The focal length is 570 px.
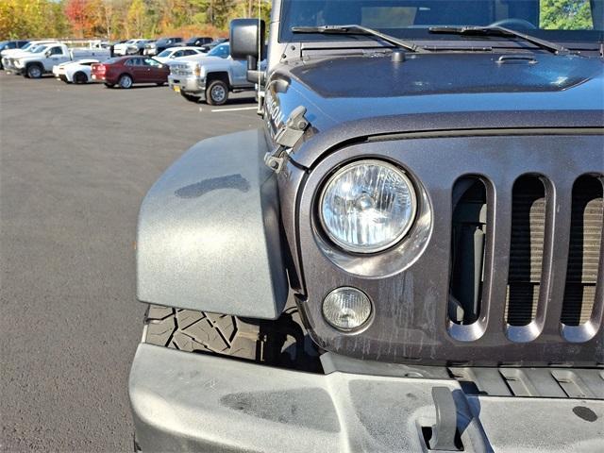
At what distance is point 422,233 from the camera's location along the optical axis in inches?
62.3

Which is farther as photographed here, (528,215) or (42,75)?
(42,75)

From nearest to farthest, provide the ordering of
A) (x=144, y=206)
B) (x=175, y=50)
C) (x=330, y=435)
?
(x=330, y=435) → (x=144, y=206) → (x=175, y=50)

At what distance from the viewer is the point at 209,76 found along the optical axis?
57.2 ft

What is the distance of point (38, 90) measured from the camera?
2311 cm

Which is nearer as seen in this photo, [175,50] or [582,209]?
[582,209]

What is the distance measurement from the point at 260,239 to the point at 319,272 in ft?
0.63

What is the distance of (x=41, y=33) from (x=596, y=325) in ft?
236

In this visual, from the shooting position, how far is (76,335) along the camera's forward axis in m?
3.59

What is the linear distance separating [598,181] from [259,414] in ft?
3.68

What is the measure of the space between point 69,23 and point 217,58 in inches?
2517

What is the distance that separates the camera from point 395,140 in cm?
157

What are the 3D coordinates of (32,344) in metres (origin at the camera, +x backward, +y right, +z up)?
(-3.47, -1.63, -0.72)

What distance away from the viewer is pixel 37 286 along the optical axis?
4.32 m

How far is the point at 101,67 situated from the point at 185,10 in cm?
4771

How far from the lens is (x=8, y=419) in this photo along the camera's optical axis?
9.12ft

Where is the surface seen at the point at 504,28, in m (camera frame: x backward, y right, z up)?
(-2.73, 0.96, 0.94)

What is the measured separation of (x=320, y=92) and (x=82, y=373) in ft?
7.06

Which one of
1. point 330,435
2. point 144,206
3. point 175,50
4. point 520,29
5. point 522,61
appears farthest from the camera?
point 175,50

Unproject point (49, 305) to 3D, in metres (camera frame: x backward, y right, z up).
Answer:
(-4.01, -1.76, -0.55)

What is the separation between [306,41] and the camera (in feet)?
9.66

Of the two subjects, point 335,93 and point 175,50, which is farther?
point 175,50

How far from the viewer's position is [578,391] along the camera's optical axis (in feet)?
5.36
